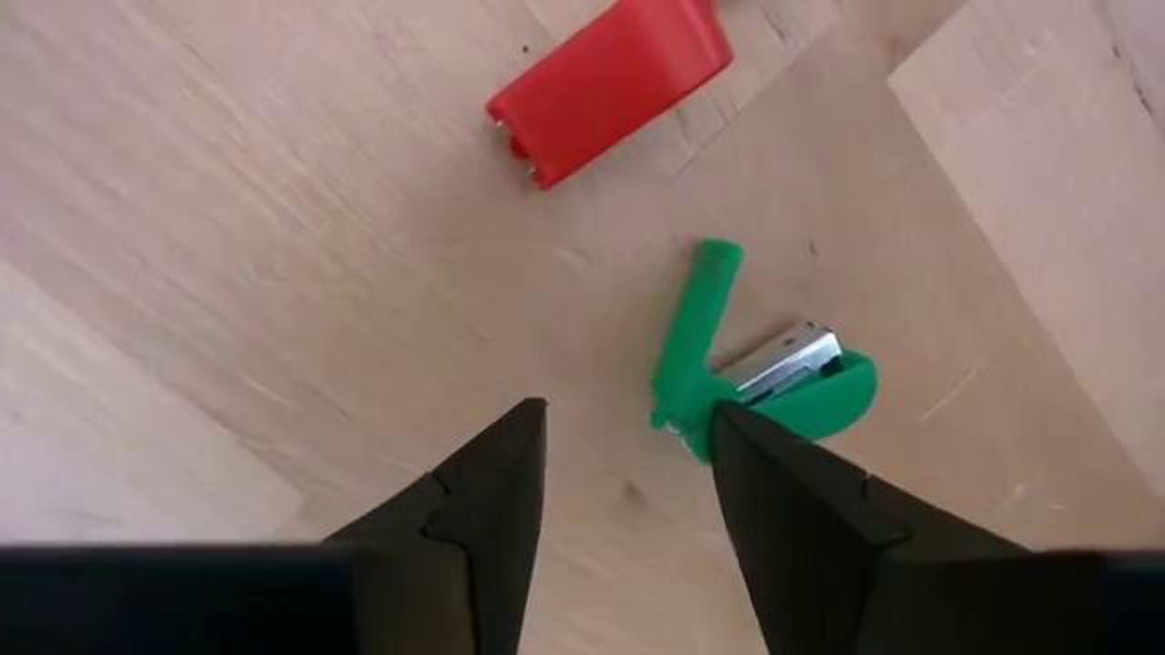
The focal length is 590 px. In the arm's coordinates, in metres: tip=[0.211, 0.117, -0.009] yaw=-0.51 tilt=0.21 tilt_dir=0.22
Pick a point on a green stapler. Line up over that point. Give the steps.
Green stapler: pixel (747, 372)
Where the gripper would land: (636, 426)
Error right in the picture ~ 0.021 m
Error up in the picture ~ 0.010 m
Picture right, in the arm's axes = (cos(yaw), sin(yaw)) = (cos(-0.51), sin(-0.51)) = (0.873, -0.488)
Picture up, in the arm's axes = (-sin(yaw), cos(yaw)) = (0.488, 0.873)
Move = error right * picture right + error up * picture up = 0.021 * (0.873, -0.488) + 0.010 * (0.488, 0.873) = (0.023, -0.002) m
Goal = tip + move = (0.211, 0.117) + (0.023, -0.002) = (0.234, 0.115) m
Length of the move = sqrt(0.023**2 + (-0.002)**2) = 0.023 m
Lined up to begin with (within 0.02 m)? 0.023 >= 0.02, so no
